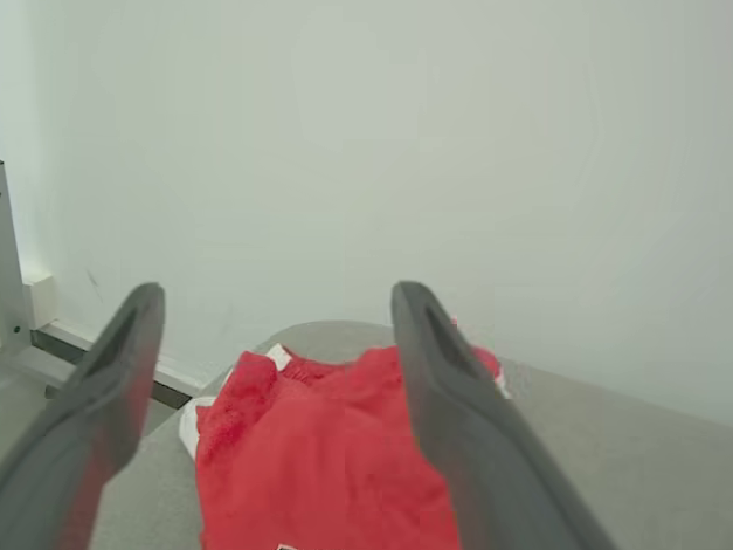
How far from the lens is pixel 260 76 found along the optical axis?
628 millimetres

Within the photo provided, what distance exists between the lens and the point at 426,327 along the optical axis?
0.097 meters

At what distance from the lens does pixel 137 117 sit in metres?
0.699

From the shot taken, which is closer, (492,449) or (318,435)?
(492,449)

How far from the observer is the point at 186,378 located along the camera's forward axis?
0.795m

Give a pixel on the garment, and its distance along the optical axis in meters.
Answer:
(329, 504), 0.248 meters

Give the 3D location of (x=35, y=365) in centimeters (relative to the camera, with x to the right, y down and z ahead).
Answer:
(-51.5, 14.2, 80.5)

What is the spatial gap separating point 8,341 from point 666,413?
2.801ft

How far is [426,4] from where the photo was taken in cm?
55.6

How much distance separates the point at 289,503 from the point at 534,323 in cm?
42.2

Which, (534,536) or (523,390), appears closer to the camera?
(534,536)

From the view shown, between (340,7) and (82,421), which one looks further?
(340,7)

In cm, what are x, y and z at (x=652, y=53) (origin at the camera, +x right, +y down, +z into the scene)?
(23.7, -18.6, 51.3)

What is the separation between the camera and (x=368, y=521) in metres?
0.252

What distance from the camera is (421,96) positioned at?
0.581 m

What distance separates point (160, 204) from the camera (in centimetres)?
72.4

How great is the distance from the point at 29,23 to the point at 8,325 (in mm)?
445

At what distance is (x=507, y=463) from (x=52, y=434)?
58 millimetres
